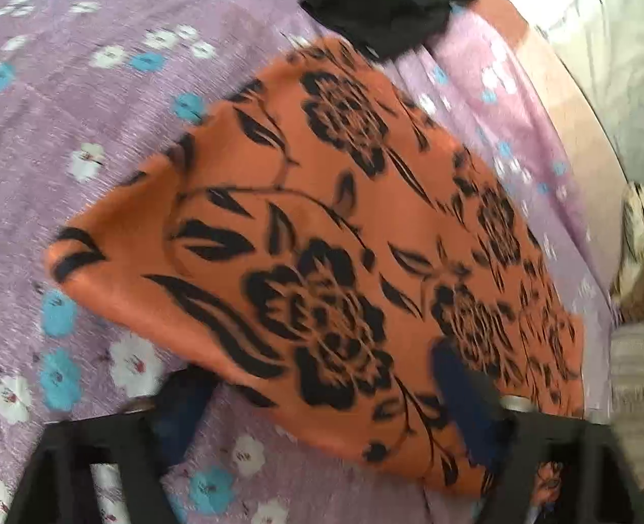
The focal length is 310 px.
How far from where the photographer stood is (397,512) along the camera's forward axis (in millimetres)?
109

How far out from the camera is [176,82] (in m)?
0.135

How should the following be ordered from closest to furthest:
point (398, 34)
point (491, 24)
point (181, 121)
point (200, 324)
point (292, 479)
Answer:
point (200, 324) → point (292, 479) → point (181, 121) → point (398, 34) → point (491, 24)

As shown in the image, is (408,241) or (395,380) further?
(408,241)

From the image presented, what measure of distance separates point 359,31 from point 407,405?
34.3 cm

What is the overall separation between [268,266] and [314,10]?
0.294 metres

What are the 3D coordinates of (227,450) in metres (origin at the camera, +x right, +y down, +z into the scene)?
(-0.033, 0.066, 0.092)

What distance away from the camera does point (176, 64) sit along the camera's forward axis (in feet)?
0.456

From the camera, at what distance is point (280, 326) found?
90mm

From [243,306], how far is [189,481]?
67 millimetres

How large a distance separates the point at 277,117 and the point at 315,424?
0.120m

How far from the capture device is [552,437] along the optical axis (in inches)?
1.95

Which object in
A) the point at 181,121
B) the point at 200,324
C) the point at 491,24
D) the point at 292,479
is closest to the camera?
the point at 200,324

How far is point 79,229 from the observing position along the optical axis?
0.202 feet

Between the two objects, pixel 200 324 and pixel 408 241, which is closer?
pixel 200 324

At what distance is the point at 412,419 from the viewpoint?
0.332ft

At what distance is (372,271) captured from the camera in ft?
0.396

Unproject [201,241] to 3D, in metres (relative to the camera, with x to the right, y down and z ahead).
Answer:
(-0.037, -0.006, 0.090)

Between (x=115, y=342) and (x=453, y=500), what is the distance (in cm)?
17.4

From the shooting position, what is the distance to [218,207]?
0.319 feet

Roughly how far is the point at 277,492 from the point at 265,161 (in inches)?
4.95

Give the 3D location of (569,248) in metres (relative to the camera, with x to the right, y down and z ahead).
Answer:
(0.458, -0.023, 0.443)

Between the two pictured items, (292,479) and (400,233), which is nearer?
(292,479)
